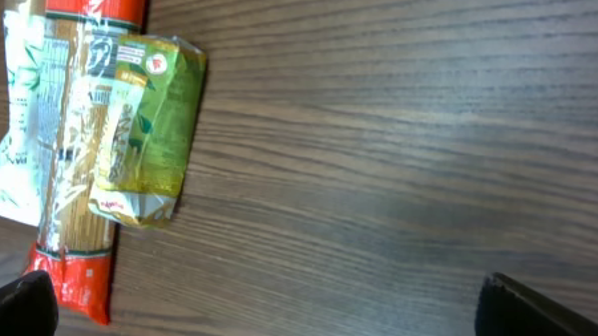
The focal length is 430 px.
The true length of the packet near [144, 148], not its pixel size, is 5.1 inches.
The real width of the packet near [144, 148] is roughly 2.4 inches.
